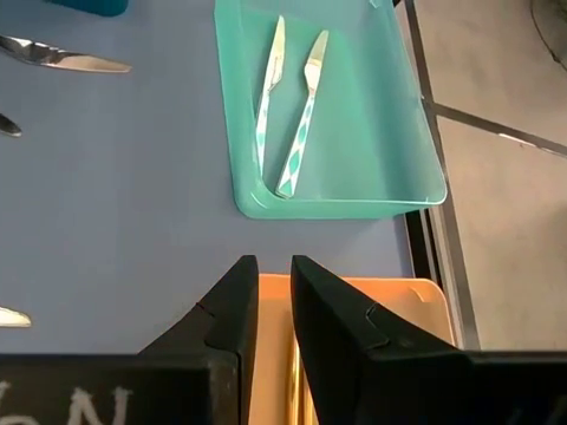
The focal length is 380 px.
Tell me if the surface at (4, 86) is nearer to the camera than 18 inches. Yes.
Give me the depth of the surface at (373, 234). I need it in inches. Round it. Approx. 15 inches.
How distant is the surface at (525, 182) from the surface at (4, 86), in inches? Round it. Approx. 92 inches.
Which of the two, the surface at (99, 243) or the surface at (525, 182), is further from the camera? The surface at (525, 182).
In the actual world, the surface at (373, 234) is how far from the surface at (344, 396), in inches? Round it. Approx. 13 inches.
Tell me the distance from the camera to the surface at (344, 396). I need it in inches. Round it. Approx. 3 inches.
